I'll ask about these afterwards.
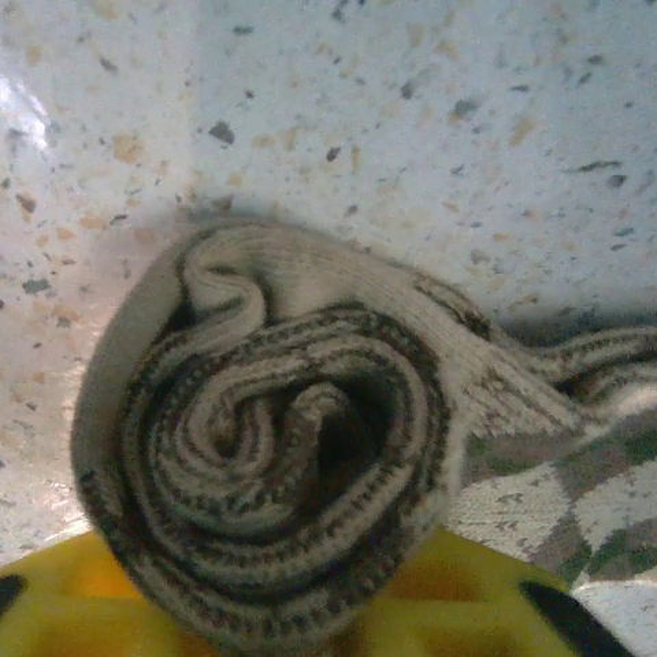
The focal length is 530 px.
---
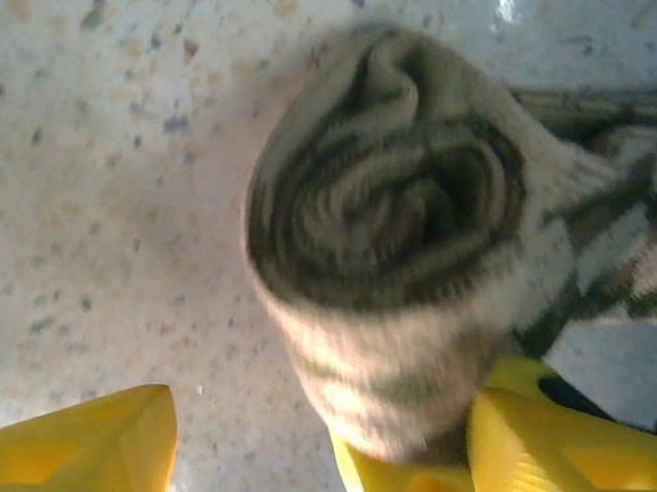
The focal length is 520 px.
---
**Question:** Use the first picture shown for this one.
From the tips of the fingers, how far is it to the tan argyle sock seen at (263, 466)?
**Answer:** 2.6 centimetres.

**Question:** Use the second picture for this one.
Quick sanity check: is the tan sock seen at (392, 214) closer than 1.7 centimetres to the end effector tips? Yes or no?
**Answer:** No.

